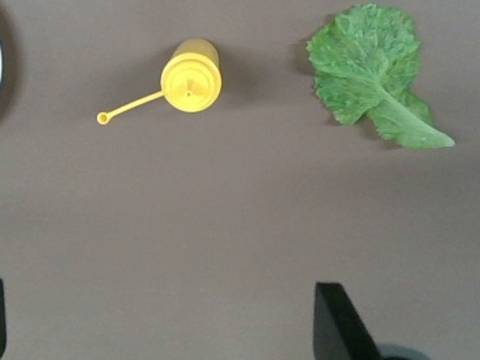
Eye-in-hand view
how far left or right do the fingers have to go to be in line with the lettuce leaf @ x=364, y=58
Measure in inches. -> Probably 7.1 inches right.
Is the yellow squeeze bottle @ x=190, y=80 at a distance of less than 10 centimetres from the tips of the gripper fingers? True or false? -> false
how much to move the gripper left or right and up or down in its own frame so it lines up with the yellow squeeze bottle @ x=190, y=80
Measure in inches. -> Move 0.3 inches right and 1.9 inches up.
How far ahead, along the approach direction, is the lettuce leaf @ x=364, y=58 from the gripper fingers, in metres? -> 0.375 metres forward.
